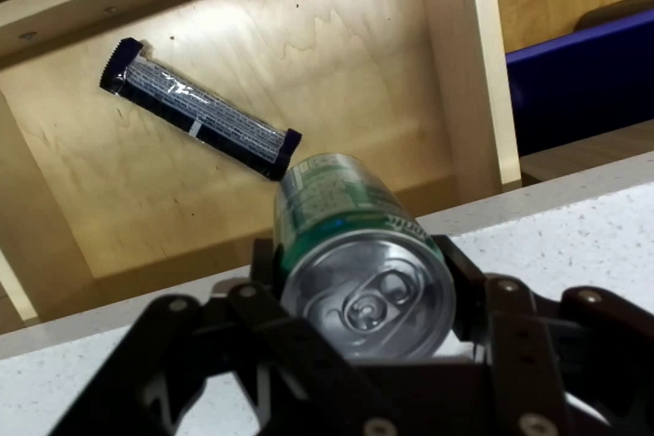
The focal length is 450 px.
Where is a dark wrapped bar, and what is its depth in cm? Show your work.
Pixel: (204, 112)
Edges: (109, 57), (291, 156)
Size in the image = √((291 − 109)² + (156 − 57)²) = 207 px
Real size ≈ 15.7 cm
Distance from the camera = focal length × real size ÷ size in the image = 450 × 15.7 ÷ 207 = 34.1 cm
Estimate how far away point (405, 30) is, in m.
0.344
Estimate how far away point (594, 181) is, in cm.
23.4
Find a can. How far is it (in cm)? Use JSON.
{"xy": [368, 303], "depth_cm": 14.0}
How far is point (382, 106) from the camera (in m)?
0.362
